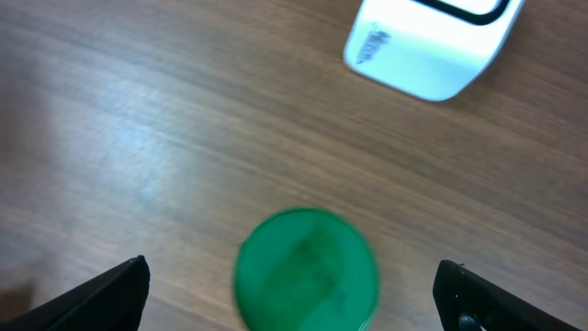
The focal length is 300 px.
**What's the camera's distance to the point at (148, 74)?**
235 mm

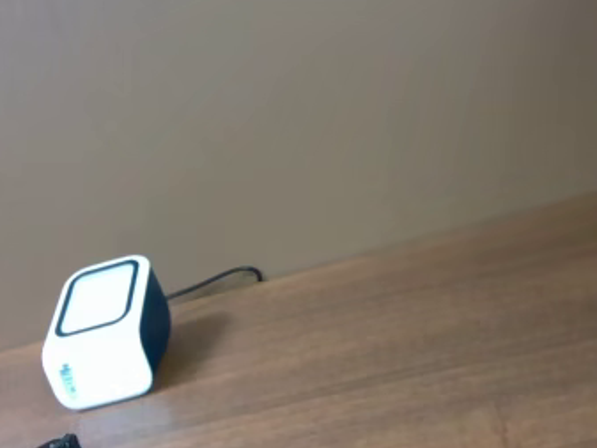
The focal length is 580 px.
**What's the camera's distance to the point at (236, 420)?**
427 mm

